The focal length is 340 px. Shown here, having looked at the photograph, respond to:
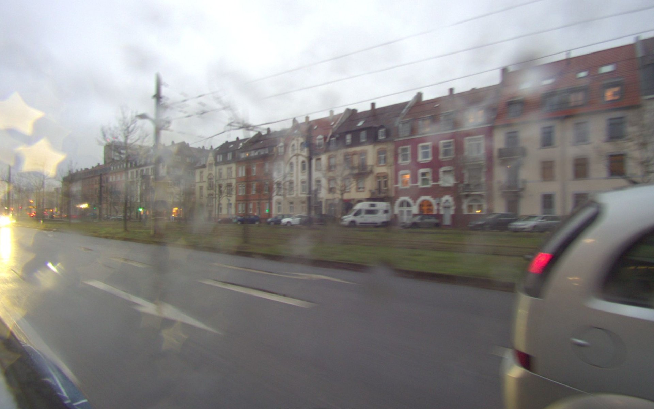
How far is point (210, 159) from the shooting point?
73774 mm

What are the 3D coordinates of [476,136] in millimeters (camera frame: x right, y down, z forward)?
(17281, -7285, 38035)

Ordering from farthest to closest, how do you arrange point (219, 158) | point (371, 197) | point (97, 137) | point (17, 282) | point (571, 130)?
point (219, 158)
point (371, 197)
point (571, 130)
point (97, 137)
point (17, 282)

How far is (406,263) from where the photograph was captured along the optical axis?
27.0 ft

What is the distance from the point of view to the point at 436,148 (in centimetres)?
4104

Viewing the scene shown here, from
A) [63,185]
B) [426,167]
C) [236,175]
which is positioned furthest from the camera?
[236,175]

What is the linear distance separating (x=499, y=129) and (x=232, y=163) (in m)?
48.6

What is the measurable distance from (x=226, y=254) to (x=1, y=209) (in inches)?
2435

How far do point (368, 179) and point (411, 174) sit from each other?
589cm

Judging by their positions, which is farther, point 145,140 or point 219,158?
point 219,158

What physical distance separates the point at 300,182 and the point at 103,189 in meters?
32.3

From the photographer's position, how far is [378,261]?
28.4 ft

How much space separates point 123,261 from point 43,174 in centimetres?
3774

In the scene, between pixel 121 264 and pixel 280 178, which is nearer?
pixel 121 264

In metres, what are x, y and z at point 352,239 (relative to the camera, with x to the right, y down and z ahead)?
(1.69, 1.99, 19.11)

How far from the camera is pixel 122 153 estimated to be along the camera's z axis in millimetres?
21628

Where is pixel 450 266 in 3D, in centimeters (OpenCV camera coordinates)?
(304, 143, 800)

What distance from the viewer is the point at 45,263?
10.8m

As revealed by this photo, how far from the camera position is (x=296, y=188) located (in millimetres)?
56308

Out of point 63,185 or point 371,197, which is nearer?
point 63,185

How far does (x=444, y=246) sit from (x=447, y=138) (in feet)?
95.8

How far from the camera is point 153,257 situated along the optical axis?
11721mm

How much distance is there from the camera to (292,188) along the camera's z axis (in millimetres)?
57537
